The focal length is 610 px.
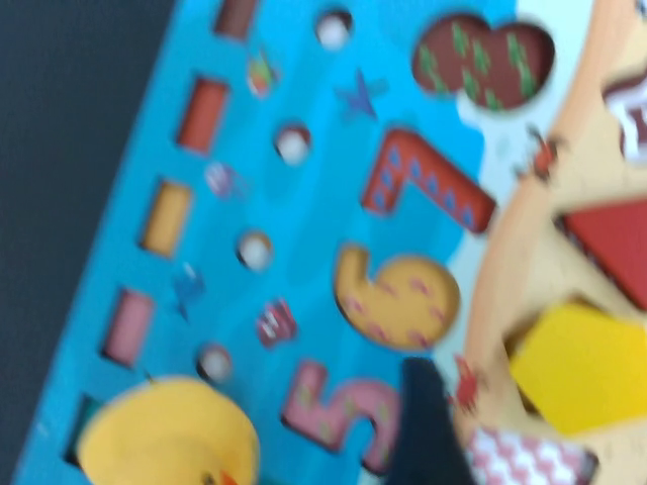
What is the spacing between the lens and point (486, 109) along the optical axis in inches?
6.74

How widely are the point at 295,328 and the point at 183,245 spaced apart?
0.044 metres

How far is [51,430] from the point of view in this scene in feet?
0.654

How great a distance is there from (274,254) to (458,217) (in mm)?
55

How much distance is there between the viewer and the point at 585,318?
154 mm

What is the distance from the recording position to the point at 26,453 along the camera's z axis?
0.201 metres

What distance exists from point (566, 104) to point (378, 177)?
2.11 inches

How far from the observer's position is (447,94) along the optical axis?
0.174 m

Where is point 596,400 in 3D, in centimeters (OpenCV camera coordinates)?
(6.6, 3.7, 15.1)

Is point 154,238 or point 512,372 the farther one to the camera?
point 154,238

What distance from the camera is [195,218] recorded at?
19.1 centimetres

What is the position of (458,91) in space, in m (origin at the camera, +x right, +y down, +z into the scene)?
(0.037, -0.044, 0.174)

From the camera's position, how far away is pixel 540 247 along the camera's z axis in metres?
0.165

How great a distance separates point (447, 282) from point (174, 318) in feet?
0.276

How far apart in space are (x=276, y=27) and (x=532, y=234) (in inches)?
3.84

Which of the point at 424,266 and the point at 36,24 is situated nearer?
the point at 424,266

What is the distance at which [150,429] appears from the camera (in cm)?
16.4

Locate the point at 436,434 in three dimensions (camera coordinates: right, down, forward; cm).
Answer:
(1.5, 2.5, 8.3)

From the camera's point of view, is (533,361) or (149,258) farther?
(149,258)

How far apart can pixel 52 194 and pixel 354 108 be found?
0.105m

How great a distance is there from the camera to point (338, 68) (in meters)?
0.182
